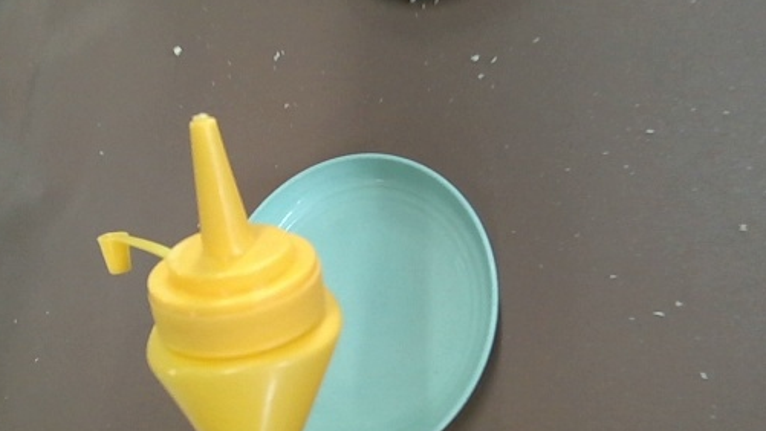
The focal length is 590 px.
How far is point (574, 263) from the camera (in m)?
0.319
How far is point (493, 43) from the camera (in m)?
0.378
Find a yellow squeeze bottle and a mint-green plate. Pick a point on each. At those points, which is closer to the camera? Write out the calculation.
Yellow squeeze bottle: at (246, 317), depth ≈ 11.6 cm
Mint-green plate: at (399, 240), depth ≈ 37.1 cm
Compare the depths: 11.6 < 37.1
Closer to the camera: yellow squeeze bottle
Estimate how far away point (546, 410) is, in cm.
30.8
